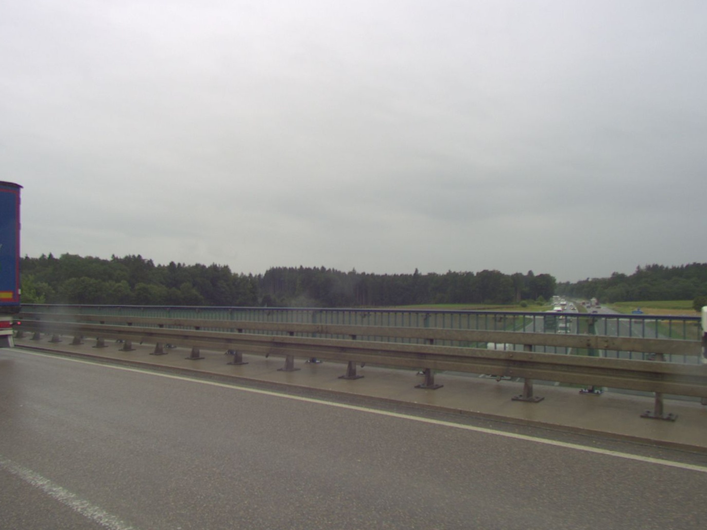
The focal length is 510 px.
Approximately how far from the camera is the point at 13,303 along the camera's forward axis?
33.5ft

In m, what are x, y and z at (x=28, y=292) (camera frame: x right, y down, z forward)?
(-7.08, 0.57, 10.51)

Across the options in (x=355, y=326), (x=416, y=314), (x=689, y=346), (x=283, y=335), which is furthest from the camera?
(x=283, y=335)

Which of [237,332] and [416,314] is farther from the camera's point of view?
[237,332]

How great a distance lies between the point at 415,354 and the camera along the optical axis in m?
7.18

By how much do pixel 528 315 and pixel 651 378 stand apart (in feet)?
6.38

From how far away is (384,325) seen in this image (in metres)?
7.70

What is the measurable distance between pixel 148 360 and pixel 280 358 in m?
2.75

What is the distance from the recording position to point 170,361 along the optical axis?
1003 centimetres

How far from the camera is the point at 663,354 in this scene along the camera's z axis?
646 cm

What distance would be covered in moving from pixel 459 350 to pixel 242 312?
545cm

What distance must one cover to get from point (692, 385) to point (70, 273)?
444 inches

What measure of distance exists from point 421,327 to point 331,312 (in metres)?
2.48

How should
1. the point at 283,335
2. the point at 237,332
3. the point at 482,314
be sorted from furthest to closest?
the point at 237,332 → the point at 283,335 → the point at 482,314

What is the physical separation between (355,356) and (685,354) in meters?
3.98

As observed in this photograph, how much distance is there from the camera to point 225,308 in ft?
36.5

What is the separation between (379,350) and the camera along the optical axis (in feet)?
24.9

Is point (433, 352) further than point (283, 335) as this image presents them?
No

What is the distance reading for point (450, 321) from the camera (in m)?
8.06

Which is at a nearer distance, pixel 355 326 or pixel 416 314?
pixel 416 314

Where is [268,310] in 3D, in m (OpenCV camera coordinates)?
(-1.74, 0.90, 10.31)

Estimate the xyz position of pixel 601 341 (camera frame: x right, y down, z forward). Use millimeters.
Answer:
(2749, 839, 6062)

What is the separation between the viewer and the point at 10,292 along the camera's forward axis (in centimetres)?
1026
